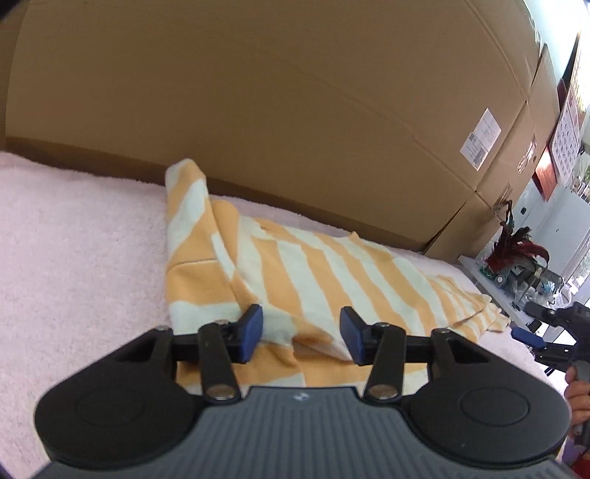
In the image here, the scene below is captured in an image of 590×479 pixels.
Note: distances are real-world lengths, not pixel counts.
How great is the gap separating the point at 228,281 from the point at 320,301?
0.079 metres

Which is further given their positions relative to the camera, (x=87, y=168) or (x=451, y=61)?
(x=451, y=61)

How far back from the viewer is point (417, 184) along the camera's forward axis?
0.363 metres

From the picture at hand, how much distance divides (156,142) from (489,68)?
430 millimetres

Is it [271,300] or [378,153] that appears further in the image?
[378,153]

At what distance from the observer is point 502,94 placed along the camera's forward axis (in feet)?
0.973

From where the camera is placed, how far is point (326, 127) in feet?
0.874

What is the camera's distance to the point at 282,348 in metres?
0.141

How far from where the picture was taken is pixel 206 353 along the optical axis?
0.253 feet

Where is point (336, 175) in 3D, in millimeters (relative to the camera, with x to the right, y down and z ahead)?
(38, -82, 314)

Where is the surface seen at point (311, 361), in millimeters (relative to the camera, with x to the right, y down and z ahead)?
(5, 70, 156)

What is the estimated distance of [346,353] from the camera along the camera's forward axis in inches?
6.46

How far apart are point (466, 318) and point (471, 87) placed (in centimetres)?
30.8

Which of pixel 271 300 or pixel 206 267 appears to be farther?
pixel 271 300

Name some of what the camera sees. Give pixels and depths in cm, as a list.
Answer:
- striped garment (313, 273): 22.1 cm

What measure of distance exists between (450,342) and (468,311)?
277 mm

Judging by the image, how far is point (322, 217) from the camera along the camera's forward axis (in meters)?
0.352

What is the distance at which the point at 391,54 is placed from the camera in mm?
226
